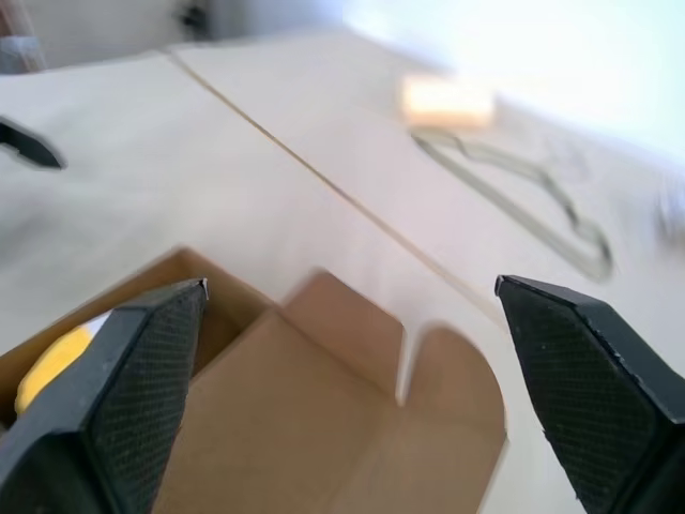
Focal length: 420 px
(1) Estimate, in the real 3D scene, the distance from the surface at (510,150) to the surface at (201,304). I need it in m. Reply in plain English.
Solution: That's roughly 0.509m.
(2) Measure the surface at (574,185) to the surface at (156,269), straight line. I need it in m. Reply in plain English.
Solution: 0.442m or so.
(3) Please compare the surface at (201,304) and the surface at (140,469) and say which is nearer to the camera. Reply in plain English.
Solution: The surface at (140,469) is closer.
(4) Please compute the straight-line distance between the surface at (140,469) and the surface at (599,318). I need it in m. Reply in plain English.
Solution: Close to 0.078m.
